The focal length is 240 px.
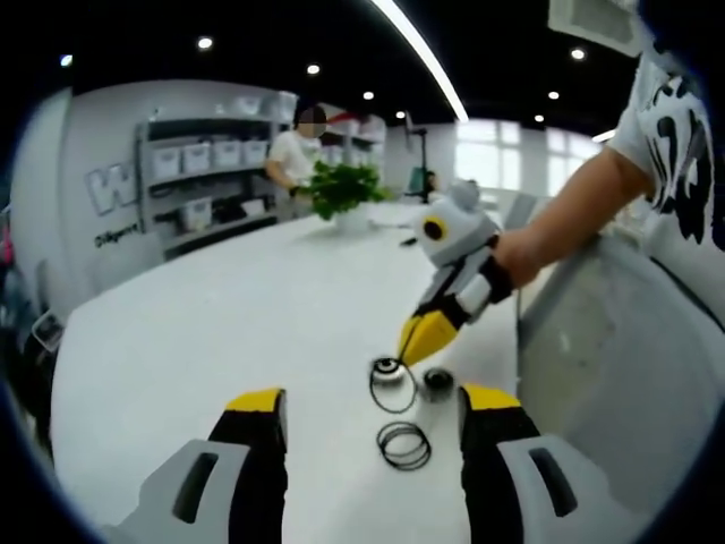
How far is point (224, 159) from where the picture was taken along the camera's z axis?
5.659ft

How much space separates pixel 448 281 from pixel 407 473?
19.1cm

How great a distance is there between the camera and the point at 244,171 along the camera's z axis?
216.6 centimetres

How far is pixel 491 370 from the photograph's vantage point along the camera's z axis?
0.851 ft

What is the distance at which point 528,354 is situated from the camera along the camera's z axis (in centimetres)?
30.2

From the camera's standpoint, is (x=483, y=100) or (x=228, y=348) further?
(x=483, y=100)

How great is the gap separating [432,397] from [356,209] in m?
0.797

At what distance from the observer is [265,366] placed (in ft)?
0.919

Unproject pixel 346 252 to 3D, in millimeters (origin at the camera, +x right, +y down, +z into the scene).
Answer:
(-70, -82, 740)

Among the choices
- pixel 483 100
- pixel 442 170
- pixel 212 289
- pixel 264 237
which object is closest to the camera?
pixel 212 289

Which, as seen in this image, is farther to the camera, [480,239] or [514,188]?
[514,188]

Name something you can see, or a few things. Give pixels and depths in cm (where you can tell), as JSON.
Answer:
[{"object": "held ring", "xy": [393, 387]}, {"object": "shelves", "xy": [222, 171], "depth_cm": 173.4}]

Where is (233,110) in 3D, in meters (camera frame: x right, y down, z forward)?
(-1.322, -1.651, 1.655)

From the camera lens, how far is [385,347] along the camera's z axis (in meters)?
0.318

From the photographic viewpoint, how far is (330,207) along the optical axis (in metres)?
0.879

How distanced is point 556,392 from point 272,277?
2.010 feet

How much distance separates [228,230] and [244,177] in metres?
0.699

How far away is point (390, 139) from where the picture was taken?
4.491 metres
